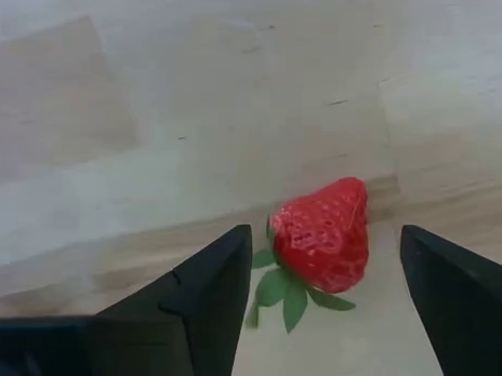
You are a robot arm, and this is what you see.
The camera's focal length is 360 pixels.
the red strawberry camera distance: 10.2 centimeters
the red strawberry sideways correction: 0.6 centimeters to the left
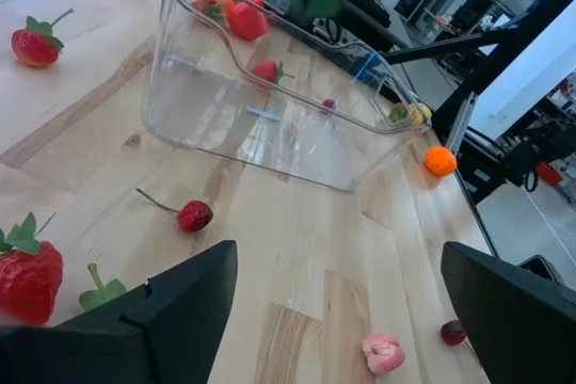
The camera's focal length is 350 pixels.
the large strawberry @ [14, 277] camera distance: 13.1 centimeters
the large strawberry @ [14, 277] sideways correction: 12.3 centimeters to the left
